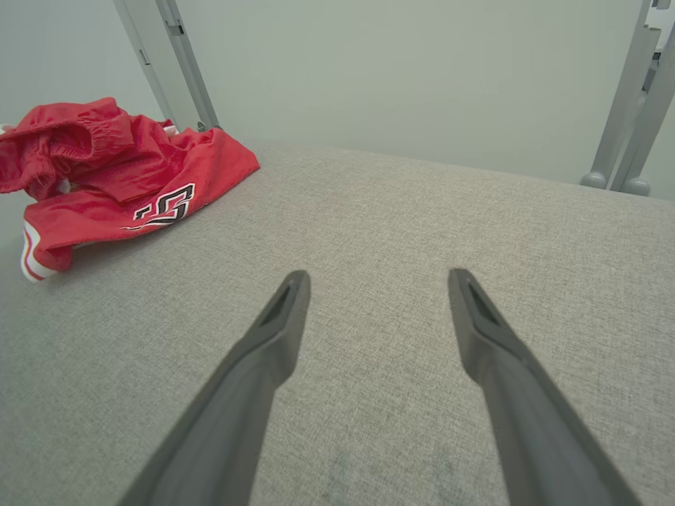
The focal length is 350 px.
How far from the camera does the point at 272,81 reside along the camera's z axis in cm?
85.2

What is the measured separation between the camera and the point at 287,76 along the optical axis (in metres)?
0.819

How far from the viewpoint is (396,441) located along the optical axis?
0.571 feet

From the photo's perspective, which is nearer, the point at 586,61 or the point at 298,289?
the point at 298,289

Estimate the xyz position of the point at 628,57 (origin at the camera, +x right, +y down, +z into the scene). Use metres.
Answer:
(0.434, -0.293, 0.468)

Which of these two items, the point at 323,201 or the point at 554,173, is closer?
the point at 323,201

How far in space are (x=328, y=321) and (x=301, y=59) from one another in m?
0.721

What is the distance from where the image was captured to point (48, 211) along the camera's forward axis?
0.335 meters

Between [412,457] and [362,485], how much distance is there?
1.07 inches

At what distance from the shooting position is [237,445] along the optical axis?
2.51 inches

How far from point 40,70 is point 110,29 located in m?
0.182

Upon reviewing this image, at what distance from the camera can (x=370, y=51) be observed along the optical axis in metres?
0.679

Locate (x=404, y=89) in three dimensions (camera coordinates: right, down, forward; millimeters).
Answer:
(135, -329, 685)

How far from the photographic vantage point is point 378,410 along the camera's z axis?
187 mm

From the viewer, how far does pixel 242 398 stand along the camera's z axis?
7.0 cm

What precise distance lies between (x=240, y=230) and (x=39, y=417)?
0.196 m

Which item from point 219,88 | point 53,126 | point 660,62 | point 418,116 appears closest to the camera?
point 53,126
